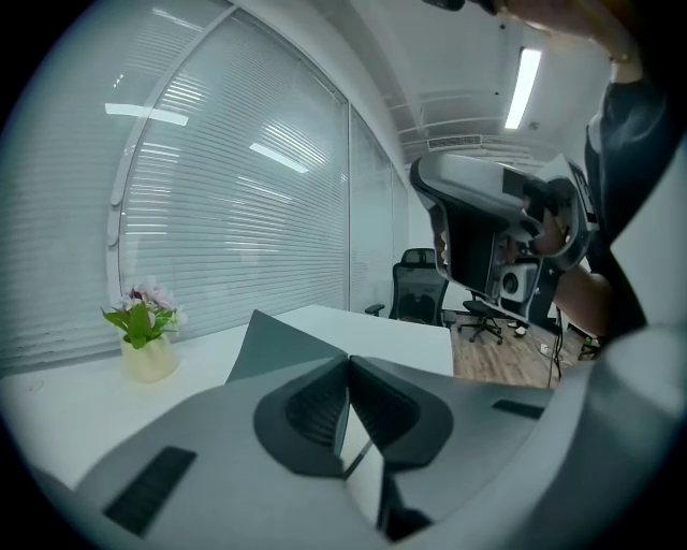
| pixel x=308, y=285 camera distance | 767 millimeters. |
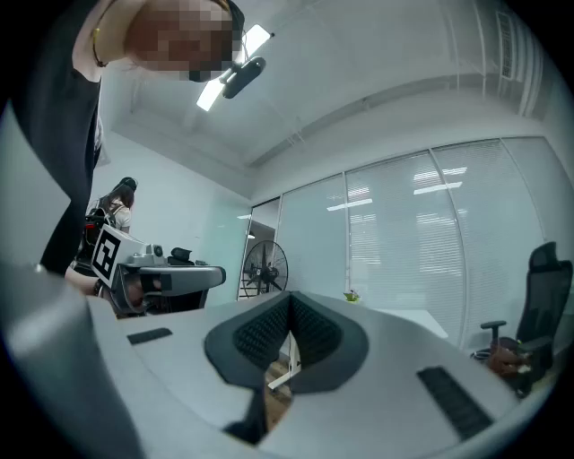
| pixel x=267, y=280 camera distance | 1417 millimeters. |
